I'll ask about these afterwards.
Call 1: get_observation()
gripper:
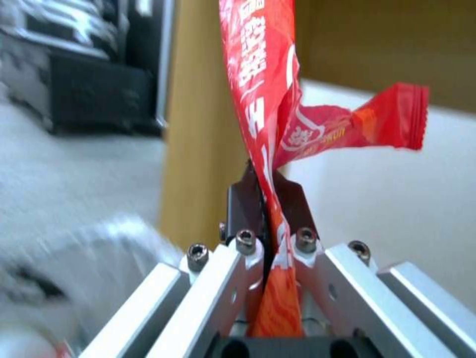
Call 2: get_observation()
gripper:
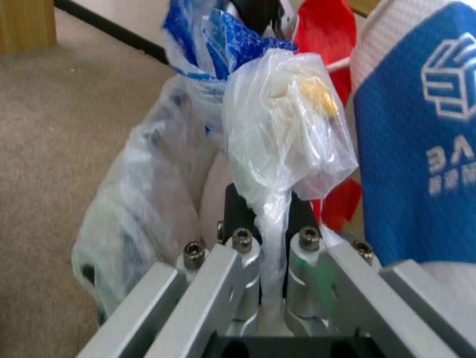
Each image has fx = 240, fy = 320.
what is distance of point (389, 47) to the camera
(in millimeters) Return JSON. {"answer_mm": 133}
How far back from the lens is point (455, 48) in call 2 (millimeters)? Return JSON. {"answer_mm": 107}
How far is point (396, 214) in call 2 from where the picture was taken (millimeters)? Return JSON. {"answer_mm": 133}
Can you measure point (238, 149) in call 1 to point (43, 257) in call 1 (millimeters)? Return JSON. {"answer_mm": 292}
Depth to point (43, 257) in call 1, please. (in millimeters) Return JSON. {"answer_mm": 245}
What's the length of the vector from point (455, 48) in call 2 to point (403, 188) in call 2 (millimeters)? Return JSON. {"answer_mm": 54}
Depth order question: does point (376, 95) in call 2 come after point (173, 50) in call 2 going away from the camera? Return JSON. {"answer": true}
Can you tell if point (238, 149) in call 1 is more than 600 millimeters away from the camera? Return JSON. {"answer": false}
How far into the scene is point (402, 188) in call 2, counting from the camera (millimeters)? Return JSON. {"answer_mm": 130}
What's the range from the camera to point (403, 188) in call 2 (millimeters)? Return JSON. {"answer_mm": 130}
